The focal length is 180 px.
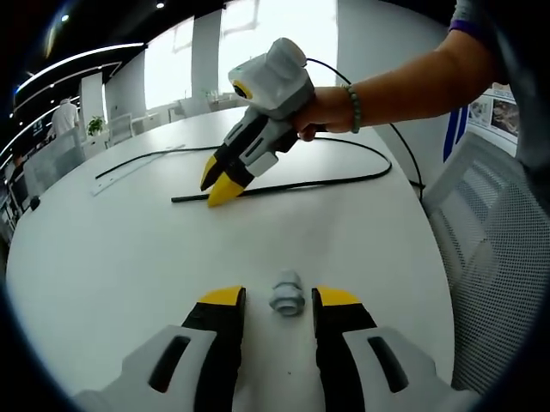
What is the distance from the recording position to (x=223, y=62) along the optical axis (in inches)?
89.26

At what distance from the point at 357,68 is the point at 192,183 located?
7.520 ft

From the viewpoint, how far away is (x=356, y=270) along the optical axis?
0.14 metres

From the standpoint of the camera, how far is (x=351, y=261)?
0.15 metres

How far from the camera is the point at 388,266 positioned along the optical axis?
146mm

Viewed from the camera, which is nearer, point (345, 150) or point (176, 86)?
point (345, 150)

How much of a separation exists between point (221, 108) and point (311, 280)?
293.0 centimetres

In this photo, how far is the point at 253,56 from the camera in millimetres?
2059

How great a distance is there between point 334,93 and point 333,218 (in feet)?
0.49

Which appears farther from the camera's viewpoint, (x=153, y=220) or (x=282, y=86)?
(x=153, y=220)

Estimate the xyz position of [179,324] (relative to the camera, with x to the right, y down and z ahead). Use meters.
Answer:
(-0.072, 0.085, 0.098)

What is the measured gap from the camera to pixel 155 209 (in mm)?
207

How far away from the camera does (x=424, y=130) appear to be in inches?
60.29

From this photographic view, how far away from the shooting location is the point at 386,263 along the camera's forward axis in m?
0.15

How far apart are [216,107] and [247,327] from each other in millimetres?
2978

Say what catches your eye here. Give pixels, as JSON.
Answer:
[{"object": "mesh chair", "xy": [503, 258]}]

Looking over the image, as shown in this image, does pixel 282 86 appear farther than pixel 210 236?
No

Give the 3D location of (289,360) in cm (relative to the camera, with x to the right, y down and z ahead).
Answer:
(0.7, 9.7, 8.5)
